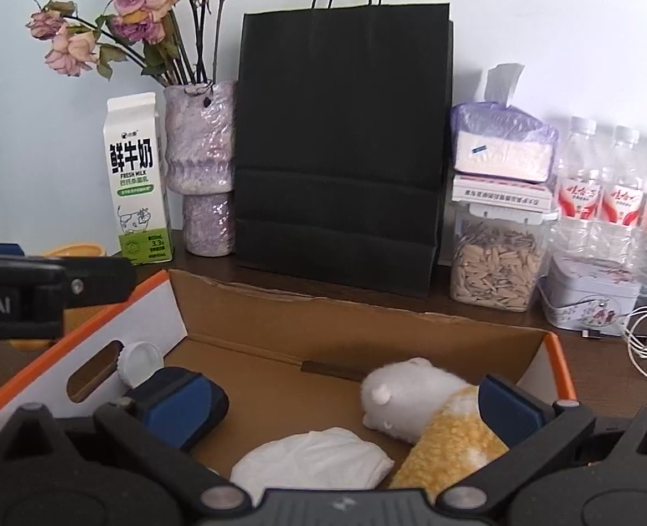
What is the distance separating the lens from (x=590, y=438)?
0.07 m

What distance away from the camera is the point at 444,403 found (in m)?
0.23

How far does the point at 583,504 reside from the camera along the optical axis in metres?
0.04

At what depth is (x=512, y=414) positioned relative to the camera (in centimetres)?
10.1

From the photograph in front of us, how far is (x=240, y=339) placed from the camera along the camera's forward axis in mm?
356

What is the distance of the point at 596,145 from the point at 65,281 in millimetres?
522

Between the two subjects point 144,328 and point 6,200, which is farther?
point 6,200

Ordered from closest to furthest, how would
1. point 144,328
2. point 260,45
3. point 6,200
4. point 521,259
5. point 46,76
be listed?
point 144,328 < point 521,259 < point 260,45 < point 46,76 < point 6,200

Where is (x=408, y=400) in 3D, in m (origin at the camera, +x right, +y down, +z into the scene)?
(0.052, 0.085, 0.243)

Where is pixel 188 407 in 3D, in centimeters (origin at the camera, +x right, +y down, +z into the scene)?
(-3.9, 4.0, 10.7)

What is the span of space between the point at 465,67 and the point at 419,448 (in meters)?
0.44

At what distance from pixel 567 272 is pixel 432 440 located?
0.915 ft

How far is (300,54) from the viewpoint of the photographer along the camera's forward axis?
427mm

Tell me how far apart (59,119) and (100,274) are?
2.777 ft

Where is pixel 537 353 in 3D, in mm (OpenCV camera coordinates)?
(155, 65, 266)

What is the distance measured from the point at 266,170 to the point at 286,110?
7.6 cm

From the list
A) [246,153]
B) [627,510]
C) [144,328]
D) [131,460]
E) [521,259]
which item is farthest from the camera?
[246,153]

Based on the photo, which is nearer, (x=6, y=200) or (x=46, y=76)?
(x=46, y=76)

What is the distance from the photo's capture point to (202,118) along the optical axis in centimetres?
47.8

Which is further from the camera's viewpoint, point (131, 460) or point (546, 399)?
point (546, 399)

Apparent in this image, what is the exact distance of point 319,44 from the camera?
0.42 meters

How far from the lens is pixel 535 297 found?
0.44 m

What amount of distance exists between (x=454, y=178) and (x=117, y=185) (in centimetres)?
41.3
